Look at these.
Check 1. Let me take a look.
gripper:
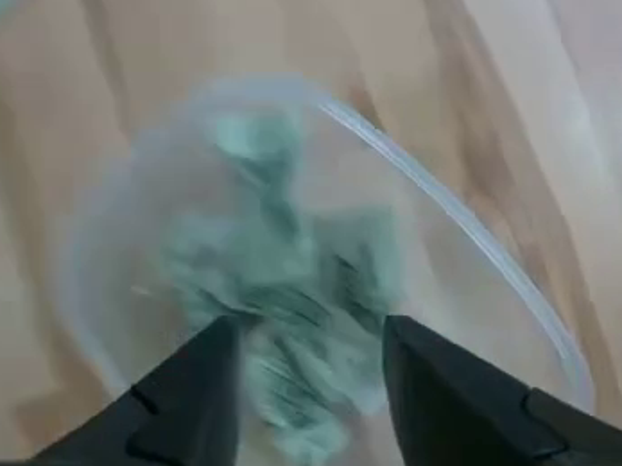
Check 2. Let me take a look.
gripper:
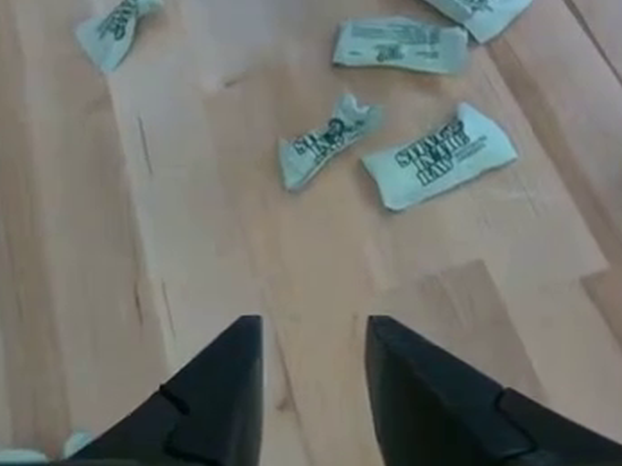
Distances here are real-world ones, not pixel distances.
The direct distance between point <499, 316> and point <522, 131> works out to 84 millimetres.
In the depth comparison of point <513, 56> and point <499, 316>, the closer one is point <499, 316>.
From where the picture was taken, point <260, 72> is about 287 millimetres away.
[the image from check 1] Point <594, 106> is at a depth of 243 millimetres.
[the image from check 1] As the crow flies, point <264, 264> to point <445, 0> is 130 millimetres.
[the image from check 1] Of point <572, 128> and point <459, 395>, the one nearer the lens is point <459, 395>.
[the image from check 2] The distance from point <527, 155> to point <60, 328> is 213 millimetres.
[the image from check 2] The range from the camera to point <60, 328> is 245 millimetres.
